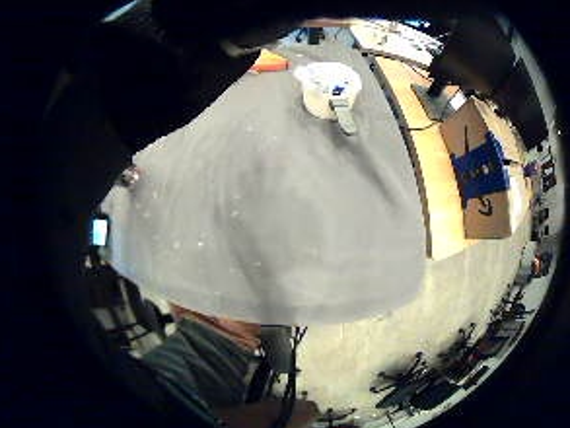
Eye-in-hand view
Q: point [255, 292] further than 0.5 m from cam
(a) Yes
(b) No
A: (b)
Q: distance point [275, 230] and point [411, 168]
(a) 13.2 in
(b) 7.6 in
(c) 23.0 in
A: (a)
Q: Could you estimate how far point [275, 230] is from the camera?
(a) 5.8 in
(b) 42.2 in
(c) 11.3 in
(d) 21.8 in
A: (c)
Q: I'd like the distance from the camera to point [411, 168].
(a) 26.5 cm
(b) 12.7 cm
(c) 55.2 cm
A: (a)
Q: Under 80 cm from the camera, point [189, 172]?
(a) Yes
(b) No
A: (a)
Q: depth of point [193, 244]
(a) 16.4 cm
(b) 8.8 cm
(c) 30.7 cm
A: (c)
